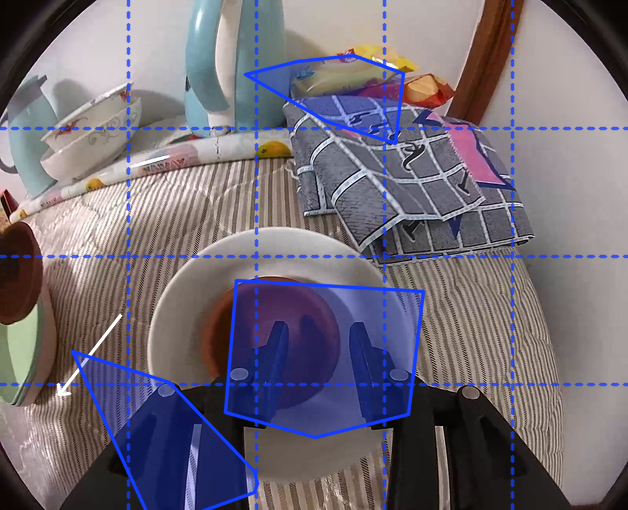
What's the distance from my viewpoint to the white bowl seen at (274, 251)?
0.128 m
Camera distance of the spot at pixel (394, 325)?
0.110 m
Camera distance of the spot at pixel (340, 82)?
0.249 m
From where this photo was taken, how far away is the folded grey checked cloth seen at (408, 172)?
0.203 m
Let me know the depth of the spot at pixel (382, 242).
0.193 m
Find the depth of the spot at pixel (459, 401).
0.061 m
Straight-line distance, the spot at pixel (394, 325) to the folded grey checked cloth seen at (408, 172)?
0.157 m
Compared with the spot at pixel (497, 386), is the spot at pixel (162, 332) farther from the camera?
no
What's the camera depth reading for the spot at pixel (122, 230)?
0.183 m
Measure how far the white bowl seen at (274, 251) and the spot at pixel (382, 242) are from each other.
0.100 m
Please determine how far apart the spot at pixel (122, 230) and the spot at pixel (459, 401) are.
0.286 m
